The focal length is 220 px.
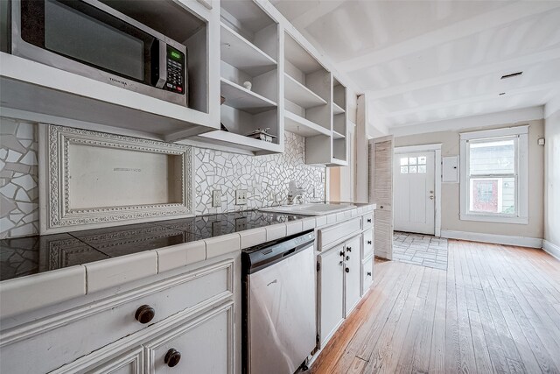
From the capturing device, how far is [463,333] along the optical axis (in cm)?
174

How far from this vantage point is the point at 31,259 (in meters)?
0.57

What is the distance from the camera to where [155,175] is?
122cm

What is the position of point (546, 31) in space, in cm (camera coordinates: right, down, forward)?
(244, -143, 206)

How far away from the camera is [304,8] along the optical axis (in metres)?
1.79

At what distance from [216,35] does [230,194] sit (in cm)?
93

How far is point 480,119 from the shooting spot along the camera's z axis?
4648 mm

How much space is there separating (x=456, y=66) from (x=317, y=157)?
211 cm

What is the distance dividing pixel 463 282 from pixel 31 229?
3.74 meters

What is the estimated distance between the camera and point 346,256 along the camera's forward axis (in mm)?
1756

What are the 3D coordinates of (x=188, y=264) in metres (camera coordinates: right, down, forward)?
(-0.29, 0.25, 0.72)

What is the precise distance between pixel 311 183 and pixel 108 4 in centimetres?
206

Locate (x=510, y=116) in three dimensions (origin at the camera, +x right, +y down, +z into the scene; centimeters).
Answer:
(448, -136, 437)

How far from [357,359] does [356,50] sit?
2.74 metres

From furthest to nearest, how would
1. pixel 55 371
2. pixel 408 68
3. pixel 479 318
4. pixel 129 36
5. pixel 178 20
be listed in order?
pixel 408 68 > pixel 479 318 > pixel 178 20 > pixel 129 36 > pixel 55 371

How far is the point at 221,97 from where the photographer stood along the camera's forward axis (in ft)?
4.26

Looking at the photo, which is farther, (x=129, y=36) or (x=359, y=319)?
(x=359, y=319)

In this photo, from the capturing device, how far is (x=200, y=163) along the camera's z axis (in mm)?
1407

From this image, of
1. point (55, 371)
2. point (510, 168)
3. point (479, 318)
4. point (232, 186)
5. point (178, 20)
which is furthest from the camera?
point (510, 168)

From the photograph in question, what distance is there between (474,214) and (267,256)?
5568mm

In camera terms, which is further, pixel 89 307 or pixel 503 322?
pixel 503 322

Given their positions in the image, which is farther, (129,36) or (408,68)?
(408,68)

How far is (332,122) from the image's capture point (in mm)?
2193
